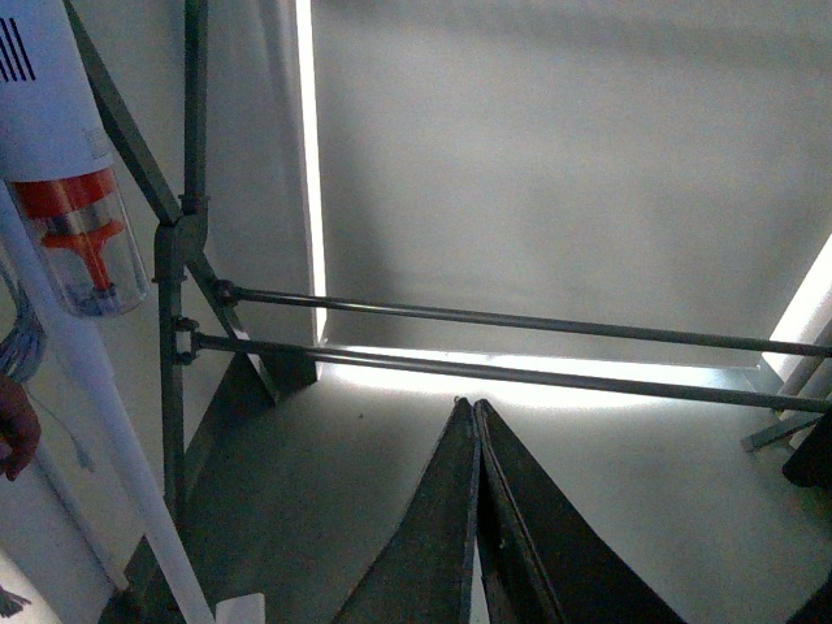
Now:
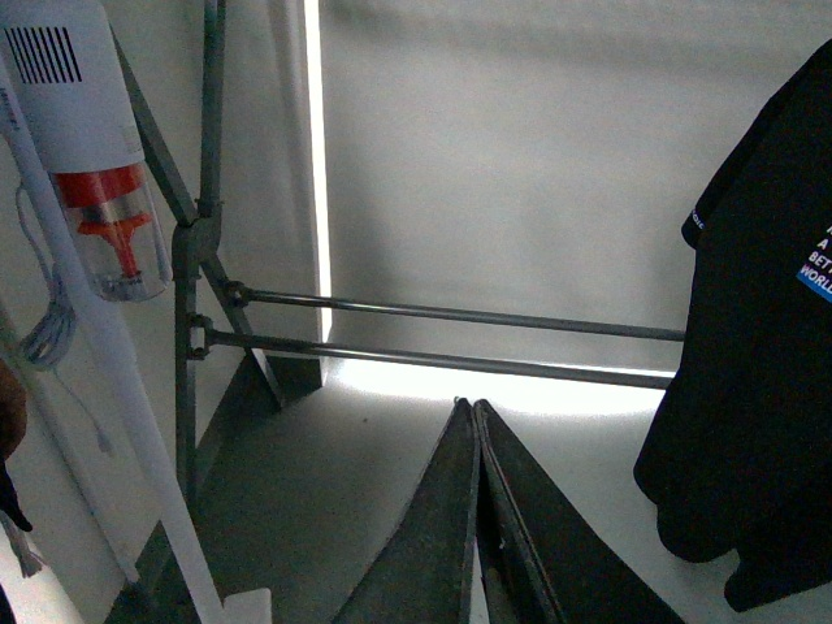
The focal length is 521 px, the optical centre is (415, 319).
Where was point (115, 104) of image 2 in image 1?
[76, 104]
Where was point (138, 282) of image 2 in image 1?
[111, 296]
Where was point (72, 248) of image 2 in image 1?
[36, 262]
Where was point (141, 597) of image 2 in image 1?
[131, 603]
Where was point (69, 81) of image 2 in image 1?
[20, 79]
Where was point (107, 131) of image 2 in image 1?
[68, 135]
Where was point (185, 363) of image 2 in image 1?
[171, 368]
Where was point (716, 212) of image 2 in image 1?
moved
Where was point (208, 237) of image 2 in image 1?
[193, 235]
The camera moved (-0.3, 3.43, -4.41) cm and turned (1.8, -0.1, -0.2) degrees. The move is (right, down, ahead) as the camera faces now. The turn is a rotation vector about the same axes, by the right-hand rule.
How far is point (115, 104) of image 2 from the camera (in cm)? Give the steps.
In image 1: (76, 104)
Lens distortion: small
Without the rotation = (76, 104) rotated by (-1.8, 0.1, 0.2) degrees = (82, 122)
Disparity in x = 82 − 115 = -33 px
Pixels from centre = 82 − 415 = -333 px
Depth = (focal length × move right − pixels from centre × move ahead) / disparity = (521 × (-0.3) − (-333) × (-4.41)) / (-33) = (-156.3 − 1468.53) / (-33) = -1624.83 / (-33) = 49.2 cm
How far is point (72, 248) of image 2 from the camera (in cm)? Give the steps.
In image 1: (36, 262)
Lens distortion: small
Without the rotation = (36, 262) rotated by (-1.8, 0.1, 0.2) degrees = (39, 277)
Disparity in x = 39 − 72 = -33 px
Pixels from centre = 39 − 415 = -376 px
Depth = (focal length × move right − pixels from centre × move ahead) / disparity = (521 × (-0.3) − (-376) × (-4.41)) / (-33) = (-156.3 − 1658.16) / (-33) = -1814.46 / (-33) = 55.0 cm
